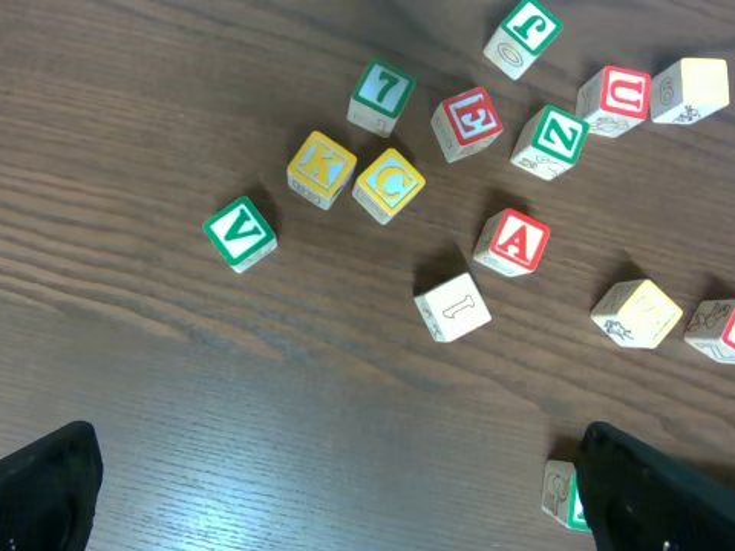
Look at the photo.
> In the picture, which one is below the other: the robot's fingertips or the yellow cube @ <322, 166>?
the robot's fingertips
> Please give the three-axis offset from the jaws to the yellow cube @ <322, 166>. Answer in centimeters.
0.7 cm left, 0.4 cm up, 21.0 cm forward
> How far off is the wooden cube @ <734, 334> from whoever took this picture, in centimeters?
28.8 cm
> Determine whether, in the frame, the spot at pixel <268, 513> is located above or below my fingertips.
below
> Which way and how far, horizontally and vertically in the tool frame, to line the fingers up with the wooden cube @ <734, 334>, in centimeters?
23.4 cm right, 8.5 cm down
